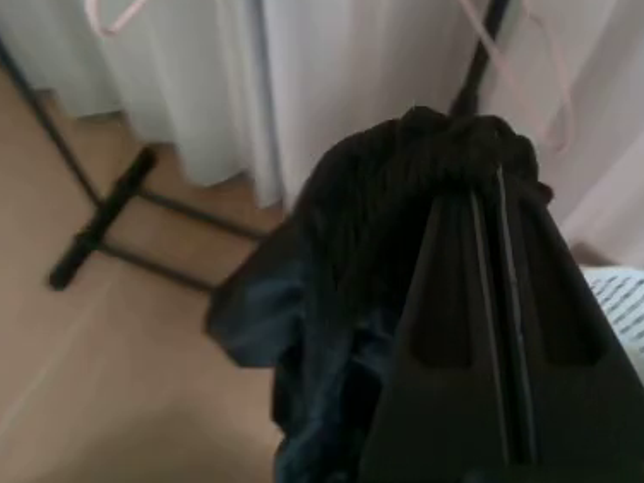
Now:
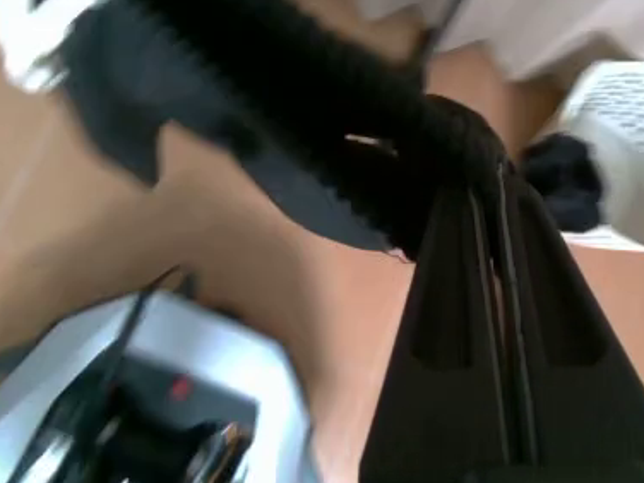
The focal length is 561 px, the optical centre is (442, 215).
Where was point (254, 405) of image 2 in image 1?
out of view
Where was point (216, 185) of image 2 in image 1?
[208, 411]
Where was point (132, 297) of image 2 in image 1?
out of view
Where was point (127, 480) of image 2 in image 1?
out of view
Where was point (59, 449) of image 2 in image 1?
out of view
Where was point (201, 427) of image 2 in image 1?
out of view
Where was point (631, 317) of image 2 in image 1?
out of view
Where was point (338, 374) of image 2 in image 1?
out of view
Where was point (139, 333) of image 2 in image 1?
out of view
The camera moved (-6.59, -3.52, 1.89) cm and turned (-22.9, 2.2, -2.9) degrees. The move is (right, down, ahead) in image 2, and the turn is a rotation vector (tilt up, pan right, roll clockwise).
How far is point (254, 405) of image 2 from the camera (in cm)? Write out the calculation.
Same point in image 1: out of view, so can't triangulate
Depth by eye ≈ 97.4 cm
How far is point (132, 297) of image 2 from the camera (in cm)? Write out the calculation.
Same point in image 1: out of view, so can't triangulate
Depth by eye ≈ 93.7 cm
